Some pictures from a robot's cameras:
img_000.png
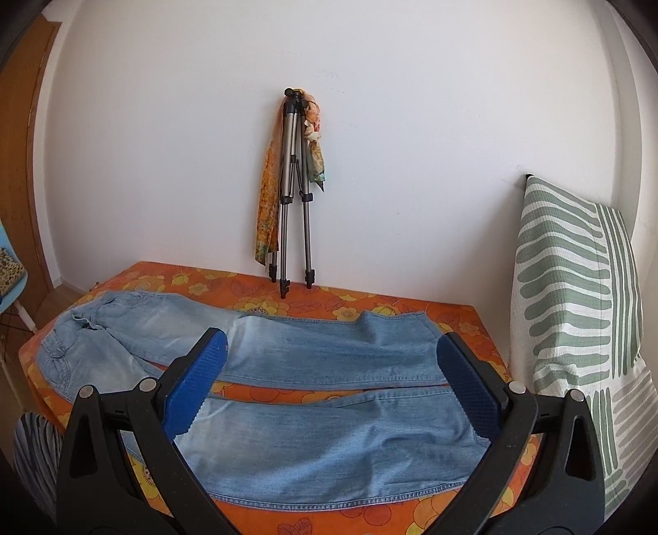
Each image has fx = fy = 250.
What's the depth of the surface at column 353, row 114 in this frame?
20.5 inches
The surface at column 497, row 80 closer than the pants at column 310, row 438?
No
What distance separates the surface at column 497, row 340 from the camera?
27.5 inches
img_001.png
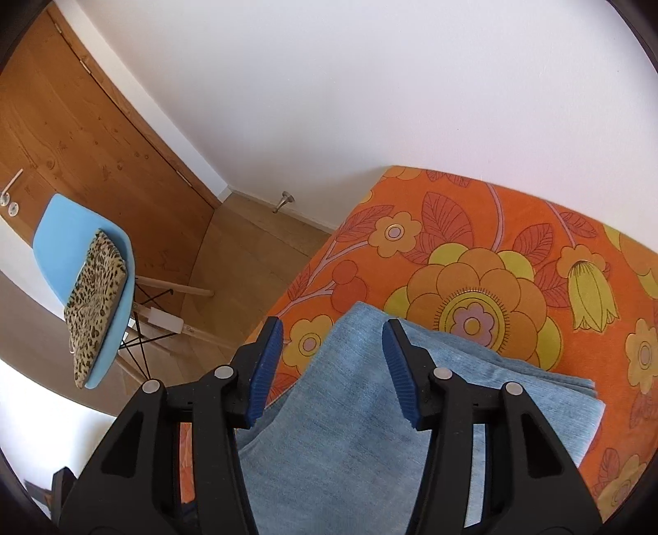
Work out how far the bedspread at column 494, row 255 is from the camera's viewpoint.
8.1 inches
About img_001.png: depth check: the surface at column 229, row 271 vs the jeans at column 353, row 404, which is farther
The surface at column 229, row 271
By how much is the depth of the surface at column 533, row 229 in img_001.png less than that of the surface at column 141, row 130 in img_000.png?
14.9 inches
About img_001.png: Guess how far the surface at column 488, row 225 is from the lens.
8.8 inches
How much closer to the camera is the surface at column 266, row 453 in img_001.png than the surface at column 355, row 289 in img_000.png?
21.9 inches
